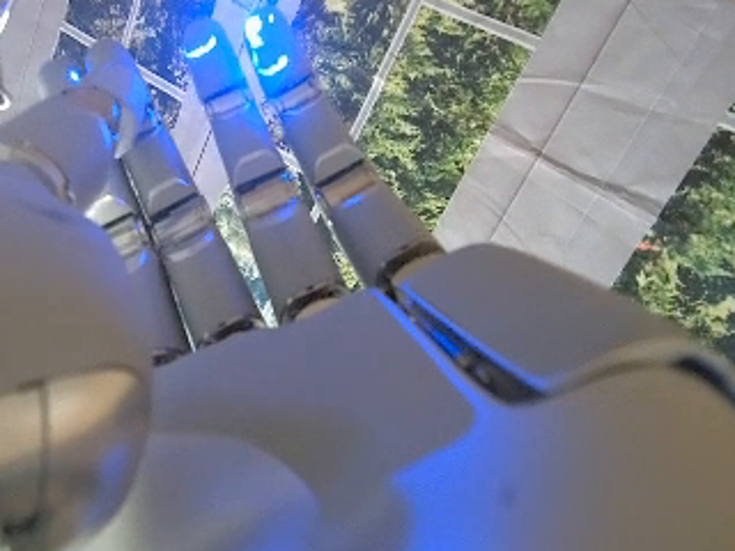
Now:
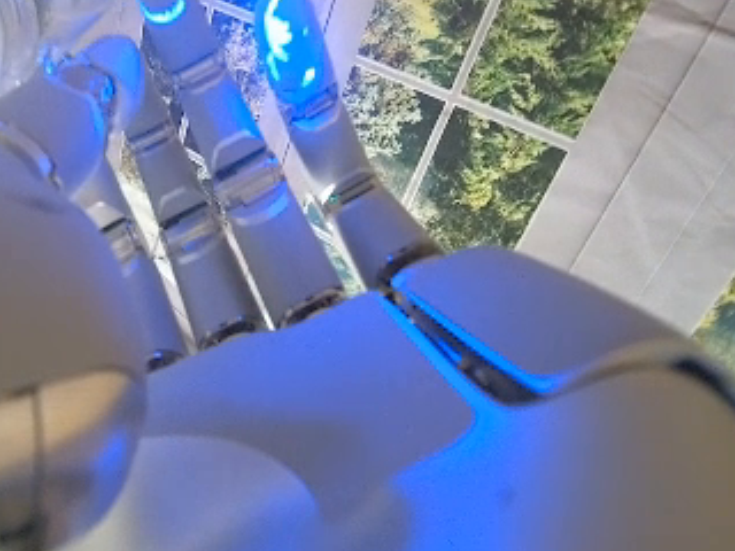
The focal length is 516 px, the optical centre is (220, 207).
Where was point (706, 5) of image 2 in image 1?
[535, 134]
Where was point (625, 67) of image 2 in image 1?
[472, 178]
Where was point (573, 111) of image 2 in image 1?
[428, 211]
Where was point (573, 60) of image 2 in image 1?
[430, 165]
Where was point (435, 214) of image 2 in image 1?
hidden
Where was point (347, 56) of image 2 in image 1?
hidden
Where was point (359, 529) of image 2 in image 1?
moved
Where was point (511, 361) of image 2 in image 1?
on the gripper
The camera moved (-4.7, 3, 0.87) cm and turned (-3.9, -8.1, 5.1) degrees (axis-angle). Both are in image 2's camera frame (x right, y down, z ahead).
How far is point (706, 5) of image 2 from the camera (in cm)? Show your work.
Match in image 1: (535, 134)
Lens distortion: small, but non-square pixels can throw off triangulation
Depth by eye ≈ 42.6 cm
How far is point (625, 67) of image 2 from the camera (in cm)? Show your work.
Match in image 1: (472, 178)
Lens distortion: small, but non-square pixels can throw off triangulation
Depth by eye ≈ 45.9 cm
